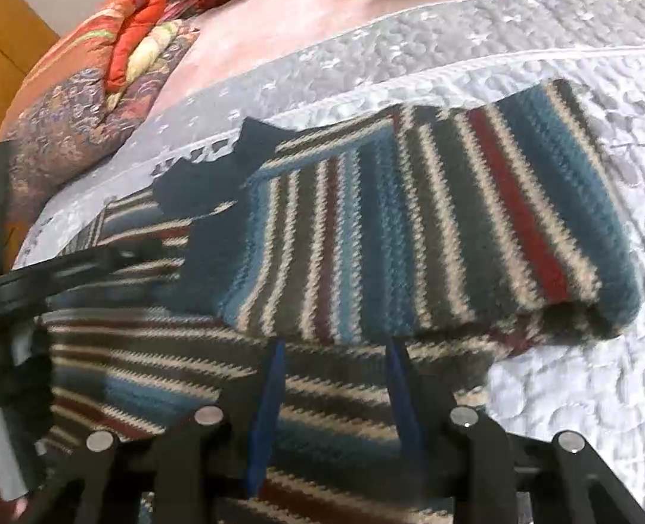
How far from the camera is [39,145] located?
1.808 feet

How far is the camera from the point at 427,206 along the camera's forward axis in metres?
0.198

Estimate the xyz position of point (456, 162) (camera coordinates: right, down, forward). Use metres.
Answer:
(0.079, -0.059, 0.200)

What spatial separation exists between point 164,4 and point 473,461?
3.365 feet

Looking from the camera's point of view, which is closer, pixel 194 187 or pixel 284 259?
pixel 284 259

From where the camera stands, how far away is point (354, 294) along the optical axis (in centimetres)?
20.0

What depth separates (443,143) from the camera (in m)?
0.214

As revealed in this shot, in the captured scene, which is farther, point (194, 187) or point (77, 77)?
point (77, 77)

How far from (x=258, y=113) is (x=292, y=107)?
0.171 feet

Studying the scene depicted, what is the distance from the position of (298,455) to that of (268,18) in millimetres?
718

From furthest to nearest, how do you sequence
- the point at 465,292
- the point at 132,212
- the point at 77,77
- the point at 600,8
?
the point at 77,77 → the point at 132,212 → the point at 600,8 → the point at 465,292

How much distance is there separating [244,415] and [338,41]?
45.2cm

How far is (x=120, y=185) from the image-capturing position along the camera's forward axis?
504mm

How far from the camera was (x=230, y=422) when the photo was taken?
78mm

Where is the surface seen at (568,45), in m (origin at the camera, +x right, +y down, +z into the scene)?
(0.220, -0.196, 0.231)

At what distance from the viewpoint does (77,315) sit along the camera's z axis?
36.8cm

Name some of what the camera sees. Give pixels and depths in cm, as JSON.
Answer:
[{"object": "floral orange quilt", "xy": [94, 77], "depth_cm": 50.7}, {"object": "striped sweater", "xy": [423, 214], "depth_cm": 19.7}]

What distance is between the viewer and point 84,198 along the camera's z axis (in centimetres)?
57.6
